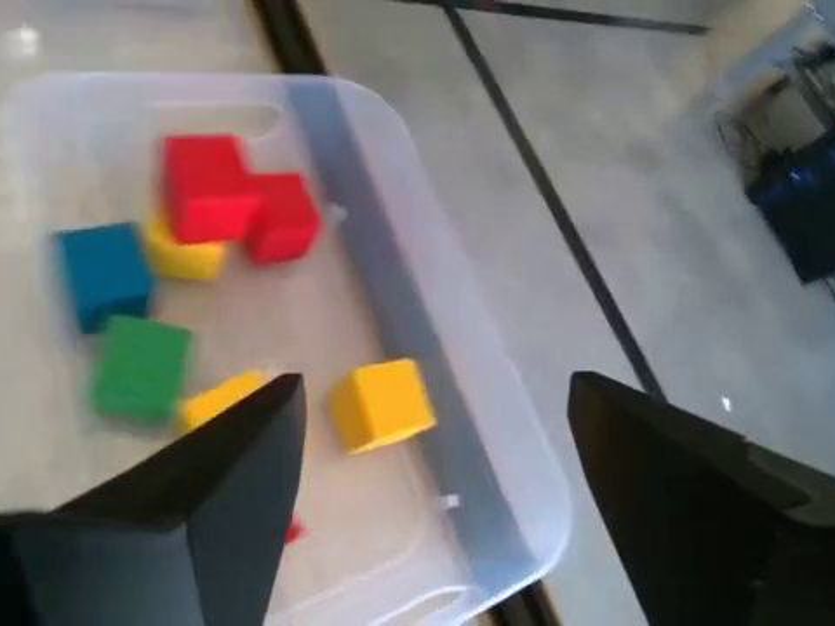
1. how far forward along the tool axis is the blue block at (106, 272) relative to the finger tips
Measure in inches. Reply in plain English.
In the pointing direction, the distance still to close between the jaws and the blue block at (106, 272) is 4.1 in.
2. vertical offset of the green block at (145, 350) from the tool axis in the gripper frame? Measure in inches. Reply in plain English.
The TCP, moving up or down in the end effector's frame to center on the green block at (145, 350), needs to go 1.1 in down.
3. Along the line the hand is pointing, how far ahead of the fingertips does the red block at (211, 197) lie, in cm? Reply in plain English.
For the fingertips to be even with the red block at (211, 197), the arm must advance 11.1 cm.
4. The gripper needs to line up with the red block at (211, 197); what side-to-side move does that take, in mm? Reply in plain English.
The side offset from the fingertips to the red block at (211, 197) works out to 72 mm left.
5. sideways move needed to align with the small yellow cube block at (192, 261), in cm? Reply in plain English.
Centering the tool tip on the small yellow cube block at (192, 261) calls for a sideways translation of 8.8 cm left.
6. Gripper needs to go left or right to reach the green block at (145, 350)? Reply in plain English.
The green block at (145, 350) lies to the gripper's left.
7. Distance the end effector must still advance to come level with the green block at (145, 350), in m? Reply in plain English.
Ignoring sideways offset, the green block at (145, 350) is ahead of the fingertips along the gripper's pointing direction by 0.088 m.
